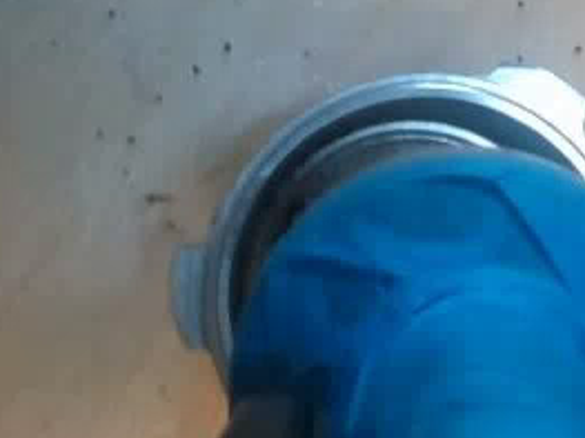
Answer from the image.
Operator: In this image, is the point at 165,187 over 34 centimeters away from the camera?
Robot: no
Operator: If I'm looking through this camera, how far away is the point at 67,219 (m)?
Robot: 0.212
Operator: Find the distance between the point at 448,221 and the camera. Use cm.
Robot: 13.5
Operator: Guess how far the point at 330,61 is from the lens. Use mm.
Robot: 218
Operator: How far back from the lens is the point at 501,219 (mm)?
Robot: 136
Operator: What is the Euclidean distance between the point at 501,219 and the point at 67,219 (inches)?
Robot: 3.7
